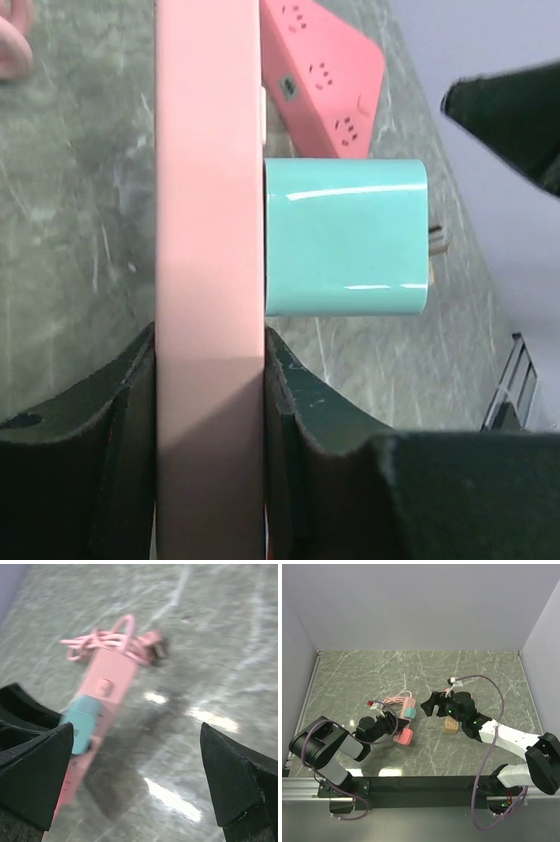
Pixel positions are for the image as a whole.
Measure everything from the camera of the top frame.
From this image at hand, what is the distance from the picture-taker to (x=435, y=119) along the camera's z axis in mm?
690

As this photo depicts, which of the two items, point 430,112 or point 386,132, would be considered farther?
point 430,112

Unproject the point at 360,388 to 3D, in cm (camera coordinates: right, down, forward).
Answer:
(5.4, 7.3, 32.9)

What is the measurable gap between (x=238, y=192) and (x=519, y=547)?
95mm

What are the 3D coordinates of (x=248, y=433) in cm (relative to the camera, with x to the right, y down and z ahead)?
(-0.8, 3.6, 11.3)

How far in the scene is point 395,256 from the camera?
12.4 cm

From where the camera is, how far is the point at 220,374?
0.113 metres

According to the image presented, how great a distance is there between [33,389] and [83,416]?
98 millimetres

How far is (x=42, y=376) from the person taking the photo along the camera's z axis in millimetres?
159

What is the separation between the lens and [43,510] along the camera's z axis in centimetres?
5.3

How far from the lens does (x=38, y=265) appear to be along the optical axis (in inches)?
6.63

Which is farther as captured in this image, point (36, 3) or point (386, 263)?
point (36, 3)

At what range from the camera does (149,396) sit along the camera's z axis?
109 millimetres

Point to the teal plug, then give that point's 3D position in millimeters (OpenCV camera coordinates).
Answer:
(346, 237), at (17, -11, 122)

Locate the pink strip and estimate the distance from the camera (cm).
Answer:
(205, 227), 11.3 cm

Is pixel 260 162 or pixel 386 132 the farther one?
pixel 386 132

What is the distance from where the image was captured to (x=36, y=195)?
0.574 ft

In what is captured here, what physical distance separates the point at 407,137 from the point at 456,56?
0.652ft

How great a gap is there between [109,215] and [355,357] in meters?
0.202
